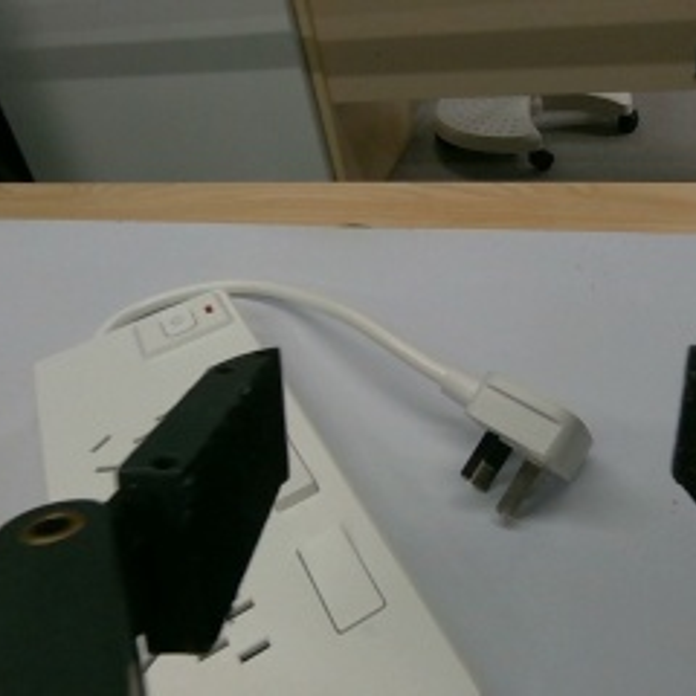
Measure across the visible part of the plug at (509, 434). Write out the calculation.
Actual size ≈ 3.3 cm
Opposite edges: (473, 395), (546, 474)
Size in the image = sqrt((546 - 473)^2 + (474 - 395)^2) = 108 px
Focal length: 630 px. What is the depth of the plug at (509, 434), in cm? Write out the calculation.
Distance from the camera = focal length * actual size / size in the image = 630 * 3.3 / 108 = 19.2 cm
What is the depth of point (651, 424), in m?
0.225
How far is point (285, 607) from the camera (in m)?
0.163
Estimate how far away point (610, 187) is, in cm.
39.7
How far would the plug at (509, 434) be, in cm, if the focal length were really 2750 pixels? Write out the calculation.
Distance from the camera = focal length * actual size / size in the image = 2750 * 3.3 / 108 = 84.0 cm
